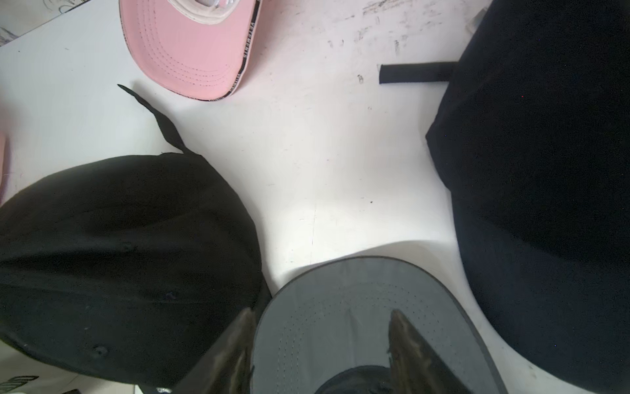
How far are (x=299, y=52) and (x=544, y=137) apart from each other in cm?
20.5

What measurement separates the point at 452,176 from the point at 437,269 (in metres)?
0.068

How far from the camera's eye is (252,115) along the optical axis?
0.231m

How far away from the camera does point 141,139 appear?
0.894 feet

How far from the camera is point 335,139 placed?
205 millimetres

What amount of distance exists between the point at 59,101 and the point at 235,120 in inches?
12.34

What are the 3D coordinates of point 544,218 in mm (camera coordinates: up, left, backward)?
(-12, -122, -117)

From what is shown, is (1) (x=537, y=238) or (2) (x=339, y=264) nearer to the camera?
(1) (x=537, y=238)

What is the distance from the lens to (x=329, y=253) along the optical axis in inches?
7.79

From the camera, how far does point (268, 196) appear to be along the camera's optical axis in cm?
21.8

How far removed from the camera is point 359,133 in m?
0.200

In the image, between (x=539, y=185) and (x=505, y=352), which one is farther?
(x=505, y=352)

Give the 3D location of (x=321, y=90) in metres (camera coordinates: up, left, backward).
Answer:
(0.095, -0.004, -0.213)

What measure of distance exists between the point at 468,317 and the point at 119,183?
25.8cm

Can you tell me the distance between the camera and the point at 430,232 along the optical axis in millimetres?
178

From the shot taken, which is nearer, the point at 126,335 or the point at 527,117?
the point at 527,117

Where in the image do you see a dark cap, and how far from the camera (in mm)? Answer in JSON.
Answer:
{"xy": [545, 171], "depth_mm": 103}

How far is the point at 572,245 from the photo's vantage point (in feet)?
0.402
